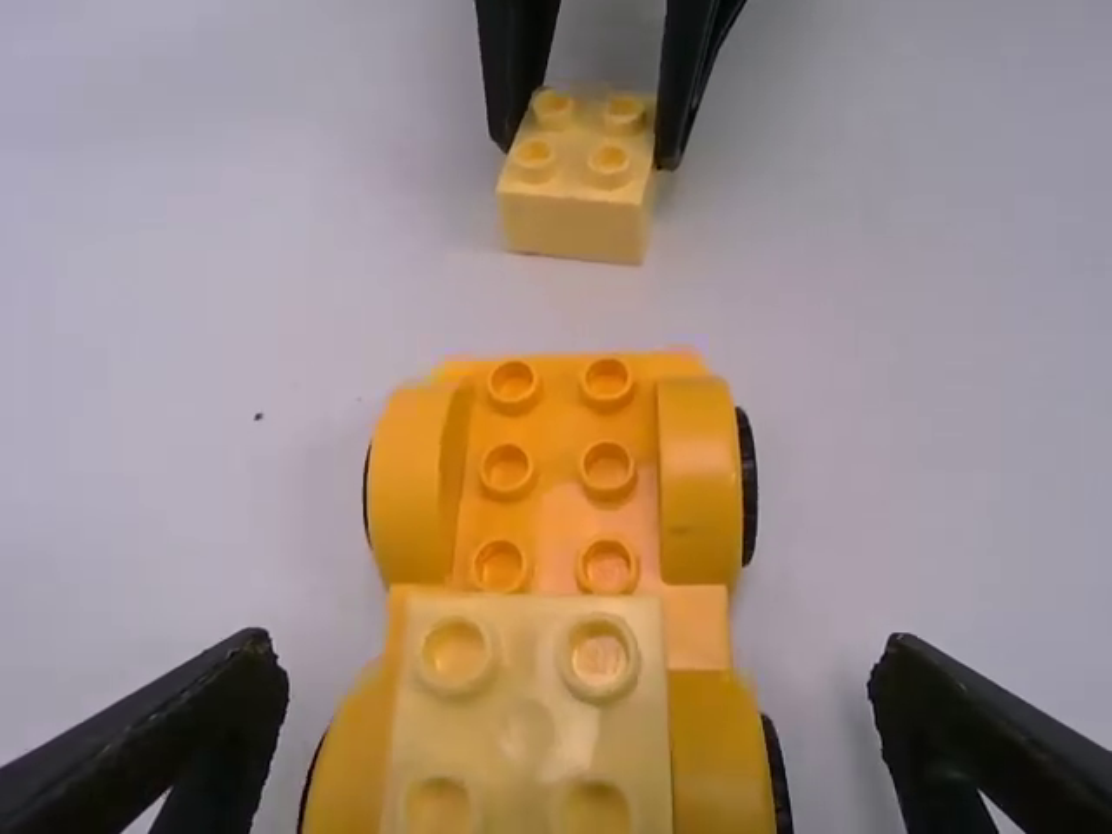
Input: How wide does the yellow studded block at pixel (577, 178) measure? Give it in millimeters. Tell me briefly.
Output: Around 33 mm across.
